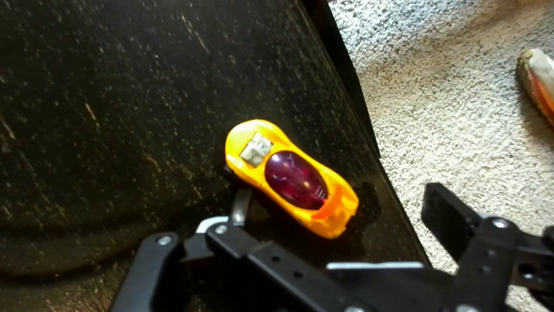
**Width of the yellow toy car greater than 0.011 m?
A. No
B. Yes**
B

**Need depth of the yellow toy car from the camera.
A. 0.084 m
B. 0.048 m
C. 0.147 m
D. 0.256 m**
C

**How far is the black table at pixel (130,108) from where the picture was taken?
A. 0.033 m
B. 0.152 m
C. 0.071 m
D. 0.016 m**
B

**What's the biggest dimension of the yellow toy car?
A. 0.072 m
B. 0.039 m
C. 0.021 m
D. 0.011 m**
A

